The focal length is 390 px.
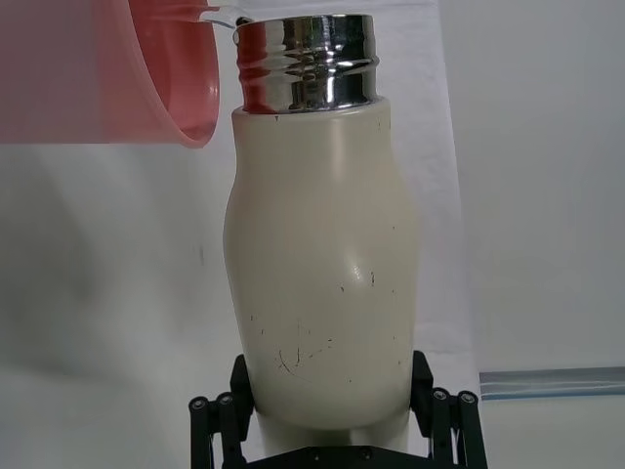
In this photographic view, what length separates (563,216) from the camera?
0.68 meters

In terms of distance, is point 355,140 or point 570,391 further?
point 570,391

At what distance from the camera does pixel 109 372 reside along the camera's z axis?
19.6 cm

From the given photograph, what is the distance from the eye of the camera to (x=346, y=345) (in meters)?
0.13

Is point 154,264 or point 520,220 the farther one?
point 520,220

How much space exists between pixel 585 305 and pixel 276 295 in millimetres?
761

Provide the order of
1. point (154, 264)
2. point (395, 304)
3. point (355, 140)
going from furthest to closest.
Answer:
1. point (154, 264)
2. point (395, 304)
3. point (355, 140)

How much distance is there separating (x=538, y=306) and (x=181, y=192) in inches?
26.07

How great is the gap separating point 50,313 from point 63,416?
1.78 inches

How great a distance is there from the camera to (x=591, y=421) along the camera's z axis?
68.5cm

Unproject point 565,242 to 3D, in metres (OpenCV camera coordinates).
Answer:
(0.450, 0.004, 0.684)

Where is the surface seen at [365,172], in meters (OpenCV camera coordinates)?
(0.015, -0.020, 0.111)

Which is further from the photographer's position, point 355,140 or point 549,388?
point 549,388

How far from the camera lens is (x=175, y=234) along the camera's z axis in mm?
288

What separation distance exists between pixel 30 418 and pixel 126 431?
6.9cm

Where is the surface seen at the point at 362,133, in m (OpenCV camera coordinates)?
(0.013, -0.030, 0.107)

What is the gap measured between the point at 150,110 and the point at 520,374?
784mm

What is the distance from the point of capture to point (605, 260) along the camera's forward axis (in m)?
0.68

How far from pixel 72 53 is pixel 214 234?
28.9cm

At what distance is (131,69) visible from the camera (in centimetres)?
9.2

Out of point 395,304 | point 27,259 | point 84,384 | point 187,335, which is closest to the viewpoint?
point 395,304

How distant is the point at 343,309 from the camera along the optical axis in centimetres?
12.0

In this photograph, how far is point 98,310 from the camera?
19.1cm
